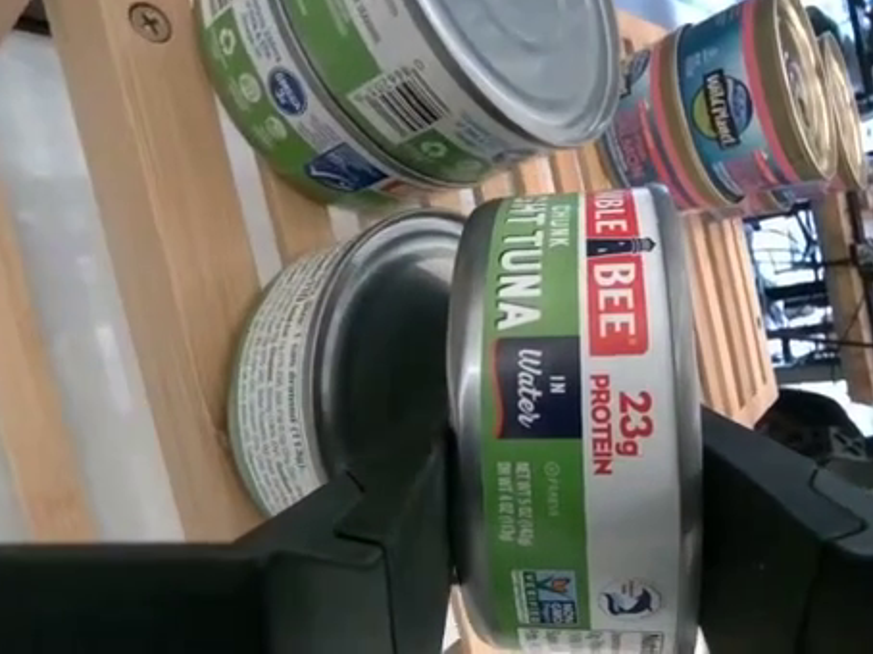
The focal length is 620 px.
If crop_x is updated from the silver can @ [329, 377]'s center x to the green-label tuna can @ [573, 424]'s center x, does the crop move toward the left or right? Right
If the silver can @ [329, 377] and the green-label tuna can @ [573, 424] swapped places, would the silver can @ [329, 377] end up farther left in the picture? No
